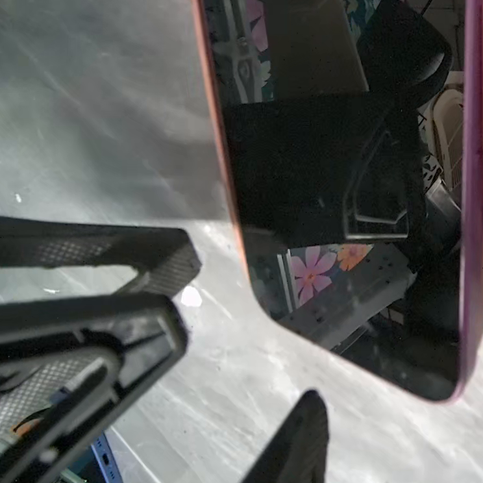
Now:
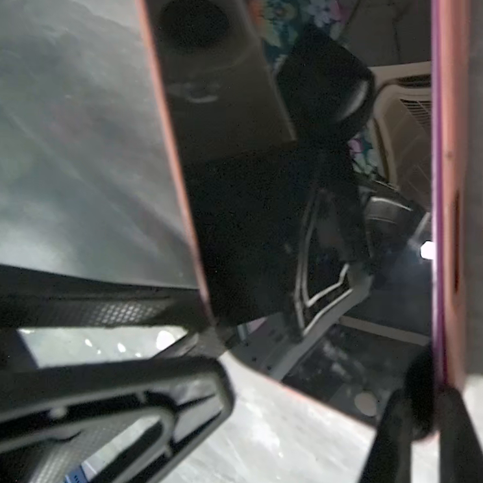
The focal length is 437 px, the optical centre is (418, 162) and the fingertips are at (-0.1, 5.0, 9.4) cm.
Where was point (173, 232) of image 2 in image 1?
[204, 188]
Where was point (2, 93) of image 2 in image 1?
[38, 52]
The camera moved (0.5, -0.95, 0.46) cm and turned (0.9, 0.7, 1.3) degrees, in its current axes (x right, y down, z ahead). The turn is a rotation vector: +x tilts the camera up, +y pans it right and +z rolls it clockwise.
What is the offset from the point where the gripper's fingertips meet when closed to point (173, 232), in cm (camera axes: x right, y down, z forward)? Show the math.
Match in image 1: (204, 188)
Lens distortion: small
Without the rotation = (204, 188) rotated by (-0.9, -0.7, -1.3) degrees = (198, 200)
Disparity in y = 200 − 232 = -32 px
Pixels from centre = 200 − 162 = 38 px
Depth = (focal length × move down − pixels from centre × move ahead) ÷ disparity = (437 × (-0.95) − 38 × 0.46) ÷ (-32) = (-415.15 − 17.48) ÷ (-32) = -432.63 ÷ (-32) = 13.5 cm
Right of the camera ≈ -7.6 cm
Down from the camera ≈ 2.0 cm
Offset = (right, down, depth) − fingertips = (-7.6, 2.0, 13.5) − (-0.1, 5.0, 9.4) = (-7.5, -3.0, 4.1) cm
Would closing now pinch that exact spot? no
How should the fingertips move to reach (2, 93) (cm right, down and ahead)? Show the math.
Match in image 1: (38, 52)
Lens distortion: small
Without the rotation = (38, 52) rotated by (-0.9, -0.7, -1.3) degrees = (28, 67)
Disparity in x = 28 − 2 = 26 px
Pixels from centre = 28 − 418 = -390 px
Depth = (focal length × move right − pixels from centre × move ahead) ÷ disparity = (437 × 0.5 − (-390) × 0.46) ÷ 26 = (218.5 − (-179.4)) ÷ 26 = 397.9 ÷ 26 = 15.3 cm
Right of the camera ≈ -14.7 cm
Down from the camera ≈ -2.3 cm
Offset = (right, down, depth) − fingertips = (-14.7, -2.3, 15.3) − (-0.1, 5.0, 9.4) = (-14.6, -7.3, 5.9) cm
Would closing now pinch that exact spot? no
